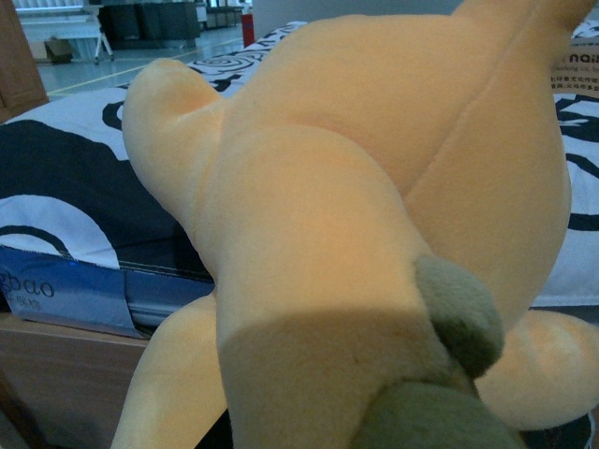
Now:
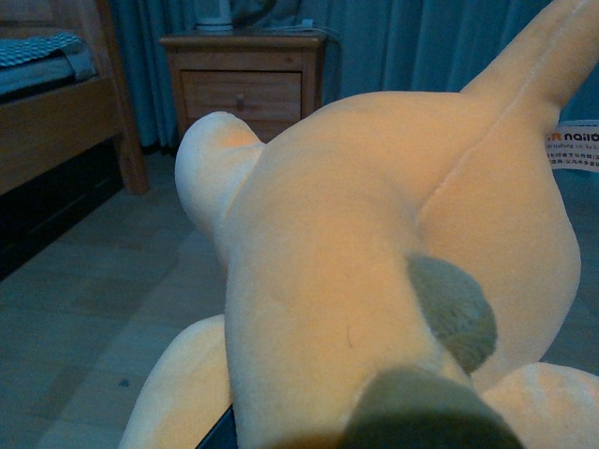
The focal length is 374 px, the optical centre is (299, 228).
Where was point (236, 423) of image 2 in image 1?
on the gripper
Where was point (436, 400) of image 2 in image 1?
on the gripper
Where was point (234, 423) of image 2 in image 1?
on the gripper
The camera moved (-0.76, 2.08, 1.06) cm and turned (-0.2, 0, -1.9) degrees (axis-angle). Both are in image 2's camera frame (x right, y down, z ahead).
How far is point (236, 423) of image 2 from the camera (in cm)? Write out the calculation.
In image 1: it moves with the camera, so can't triangulate
Depth ≈ 7.2 cm
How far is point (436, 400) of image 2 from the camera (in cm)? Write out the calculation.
In image 1: it moves with the camera, so can't triangulate
Depth ≈ 6.5 cm
